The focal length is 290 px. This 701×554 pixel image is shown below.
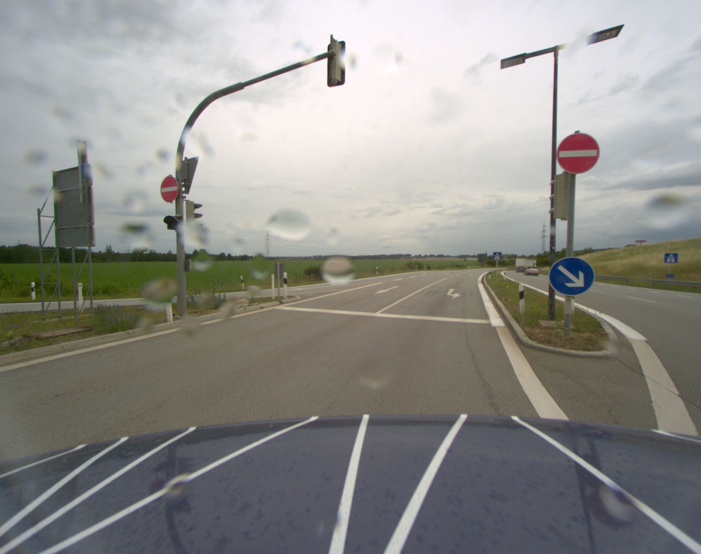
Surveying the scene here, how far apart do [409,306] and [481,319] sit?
3.12 metres

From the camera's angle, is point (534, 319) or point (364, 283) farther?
point (364, 283)

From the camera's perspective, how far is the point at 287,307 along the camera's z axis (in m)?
11.0

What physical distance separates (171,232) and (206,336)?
320 cm

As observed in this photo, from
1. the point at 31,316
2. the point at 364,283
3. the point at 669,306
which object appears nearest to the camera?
the point at 31,316

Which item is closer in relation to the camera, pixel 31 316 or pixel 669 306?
pixel 31 316

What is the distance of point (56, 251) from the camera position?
9382mm

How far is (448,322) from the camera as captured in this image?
326 inches

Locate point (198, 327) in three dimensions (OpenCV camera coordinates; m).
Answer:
(-4.00, 1.35, 7.97)

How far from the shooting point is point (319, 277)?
90.5 ft

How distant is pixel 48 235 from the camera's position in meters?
9.26

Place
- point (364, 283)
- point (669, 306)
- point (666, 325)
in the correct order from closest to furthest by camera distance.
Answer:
point (666, 325) → point (669, 306) → point (364, 283)

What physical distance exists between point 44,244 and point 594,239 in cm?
1416

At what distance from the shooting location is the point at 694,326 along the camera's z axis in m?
7.54

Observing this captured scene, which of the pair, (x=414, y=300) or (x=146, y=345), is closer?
(x=146, y=345)

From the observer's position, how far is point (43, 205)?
903 cm

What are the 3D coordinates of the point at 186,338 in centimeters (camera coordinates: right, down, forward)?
(-376, 142, 698)

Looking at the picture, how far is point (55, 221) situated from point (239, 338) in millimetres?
7609

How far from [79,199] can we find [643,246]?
258 ft

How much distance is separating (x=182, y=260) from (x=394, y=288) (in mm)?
12468

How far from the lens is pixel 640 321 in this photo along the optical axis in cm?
821

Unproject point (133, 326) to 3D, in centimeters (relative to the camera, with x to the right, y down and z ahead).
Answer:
(-494, 113, 697)

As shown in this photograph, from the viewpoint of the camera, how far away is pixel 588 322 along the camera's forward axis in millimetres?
6915
